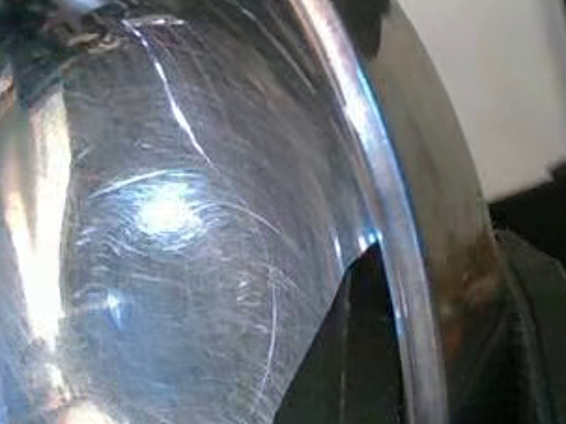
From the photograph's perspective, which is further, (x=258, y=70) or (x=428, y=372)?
(x=258, y=70)

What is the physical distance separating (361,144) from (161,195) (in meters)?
0.075

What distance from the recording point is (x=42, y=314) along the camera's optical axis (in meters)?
0.156

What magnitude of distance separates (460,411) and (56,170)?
10.1cm

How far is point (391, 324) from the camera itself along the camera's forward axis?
0.077 m

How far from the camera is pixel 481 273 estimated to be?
0.073 metres

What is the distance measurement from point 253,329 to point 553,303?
0.059 meters

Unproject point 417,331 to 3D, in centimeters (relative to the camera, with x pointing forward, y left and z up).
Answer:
(6.6, -1.2, -1.0)

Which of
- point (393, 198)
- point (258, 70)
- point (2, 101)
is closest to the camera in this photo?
point (393, 198)

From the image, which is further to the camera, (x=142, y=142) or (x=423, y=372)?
(x=142, y=142)

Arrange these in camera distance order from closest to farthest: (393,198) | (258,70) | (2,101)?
(393,198)
(258,70)
(2,101)

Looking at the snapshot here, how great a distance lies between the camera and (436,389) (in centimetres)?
6.7

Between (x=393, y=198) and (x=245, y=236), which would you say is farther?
(x=245, y=236)

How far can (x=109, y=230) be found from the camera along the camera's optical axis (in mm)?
143

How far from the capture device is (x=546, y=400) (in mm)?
69

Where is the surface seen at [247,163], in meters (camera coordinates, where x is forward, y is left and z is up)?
(0.122, 0.006, 0.008)

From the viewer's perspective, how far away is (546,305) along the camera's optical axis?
0.260 ft

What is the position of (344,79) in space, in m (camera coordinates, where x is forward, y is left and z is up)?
(0.066, -0.005, 0.012)

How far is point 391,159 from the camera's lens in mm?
65

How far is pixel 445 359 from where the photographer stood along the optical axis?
6.7 centimetres

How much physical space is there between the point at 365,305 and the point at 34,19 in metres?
0.092
